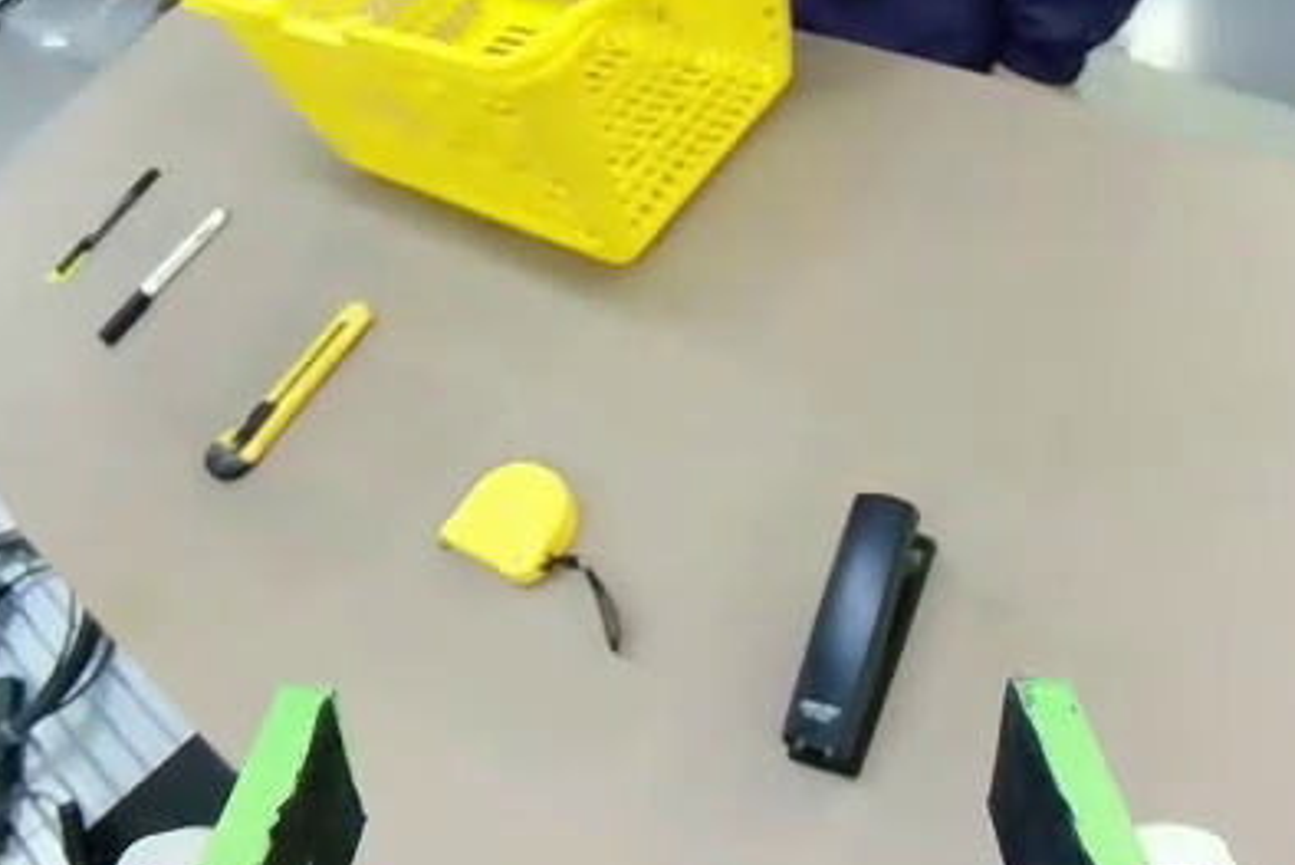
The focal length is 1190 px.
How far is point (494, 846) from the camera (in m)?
0.509
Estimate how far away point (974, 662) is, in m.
0.503
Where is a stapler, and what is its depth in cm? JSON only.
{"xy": [859, 629], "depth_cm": 48.3}
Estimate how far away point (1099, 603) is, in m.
0.502
